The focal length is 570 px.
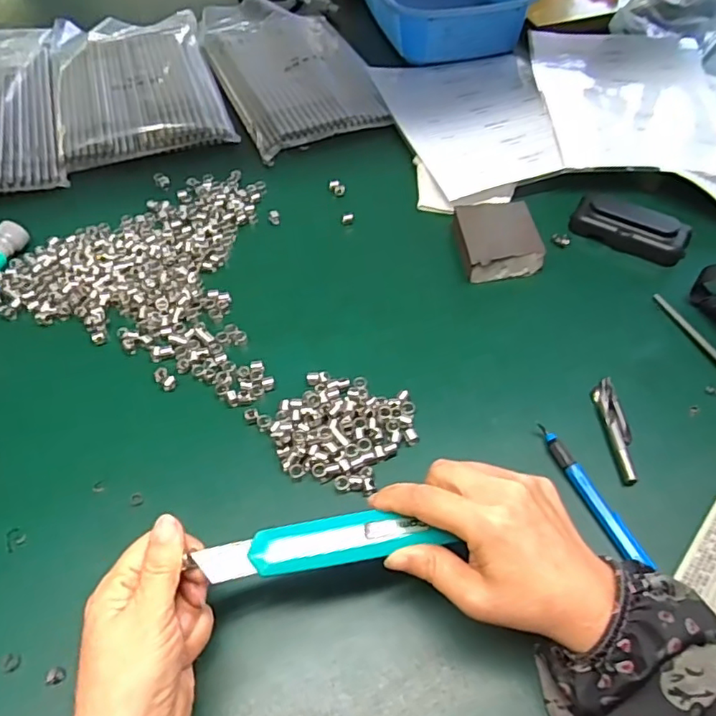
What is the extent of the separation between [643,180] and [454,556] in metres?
0.503

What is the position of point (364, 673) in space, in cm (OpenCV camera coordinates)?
(0.4, 18.1, 32.6)

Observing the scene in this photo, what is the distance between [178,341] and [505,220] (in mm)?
313

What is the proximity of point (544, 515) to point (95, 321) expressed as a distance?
0.393 metres

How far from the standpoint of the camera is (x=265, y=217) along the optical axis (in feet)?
1.905

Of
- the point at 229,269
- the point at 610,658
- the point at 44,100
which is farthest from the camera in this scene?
the point at 44,100

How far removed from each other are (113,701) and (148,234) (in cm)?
41.5

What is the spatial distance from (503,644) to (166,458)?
0.849 feet

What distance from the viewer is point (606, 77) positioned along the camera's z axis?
0.860 m

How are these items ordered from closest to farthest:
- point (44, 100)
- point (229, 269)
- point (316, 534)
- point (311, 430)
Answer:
point (316, 534) → point (311, 430) → point (229, 269) → point (44, 100)

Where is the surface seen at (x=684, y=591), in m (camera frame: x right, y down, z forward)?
(0.172, 0.123, 0.289)

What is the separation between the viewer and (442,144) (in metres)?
0.625

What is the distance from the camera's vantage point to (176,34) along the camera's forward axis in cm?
80.2

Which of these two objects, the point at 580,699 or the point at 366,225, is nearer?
the point at 580,699

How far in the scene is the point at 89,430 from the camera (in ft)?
1.429

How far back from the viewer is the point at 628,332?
48.0 cm

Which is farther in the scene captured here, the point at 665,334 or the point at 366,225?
the point at 366,225

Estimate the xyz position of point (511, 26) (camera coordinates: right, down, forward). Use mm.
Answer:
(209, -447, 768)

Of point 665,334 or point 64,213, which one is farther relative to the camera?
point 64,213

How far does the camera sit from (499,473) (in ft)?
1.010

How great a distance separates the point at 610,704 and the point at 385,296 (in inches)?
14.21

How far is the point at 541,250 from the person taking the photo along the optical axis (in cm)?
50.7

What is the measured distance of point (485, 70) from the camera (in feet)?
2.506
